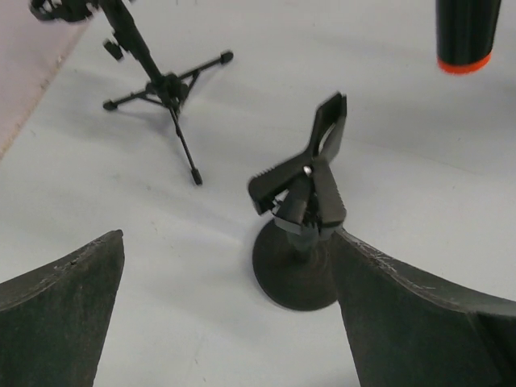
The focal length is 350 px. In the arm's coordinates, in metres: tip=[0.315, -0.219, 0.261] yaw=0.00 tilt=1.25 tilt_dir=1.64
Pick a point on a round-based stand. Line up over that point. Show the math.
Round-based stand: at (293, 276)
Spot straight below the gripper: (275, 291)
Offset right in the picture: about 0.020 m
Offset up in the picture: about 0.015 m
Picture right, in the arm's axes = (cos(yaw), sin(yaw)) = (cos(0.00), sin(0.00)) = (1.000, 0.000)
Picture up, in the arm's axes = (-sin(yaw), cos(yaw)) = (0.000, 1.000)
Move = offset right * picture right + offset up * picture up = 0.020 * (1.000, 0.000) + 0.015 * (0.000, 1.000) = (0.020, 0.015) m
Target = tip + move = (0.315, -0.219) + (0.020, 0.015) = (0.335, -0.204) m
Distance to move = sqrt(0.020^2 + 0.015^2) = 0.025 m
Already lined up (within 0.02 m)? 0.025 >= 0.02, so no
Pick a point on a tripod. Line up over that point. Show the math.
Tripod: at (165, 86)
Spot straight below the gripper: (275, 291)
Offset right in the picture: about -0.111 m
Offset up in the picture: about 0.233 m
Picture right, in the arm's axes = (cos(yaw), sin(yaw)) = (cos(0.00), sin(0.00)) = (1.000, 0.000)
Picture up, in the arm's axes = (-sin(yaw), cos(yaw)) = (0.000, 1.000)
Move = offset right * picture right + offset up * picture up = -0.111 * (1.000, 0.000) + 0.233 * (0.000, 1.000) = (-0.111, 0.233) m
Target = tip + move = (0.315, -0.219) + (-0.111, 0.233) = (0.204, 0.014) m
Distance to move = sqrt((-0.111)^2 + 0.233^2) = 0.258 m
Already lined up (within 0.02 m)? 0.258 >= 0.02, so no
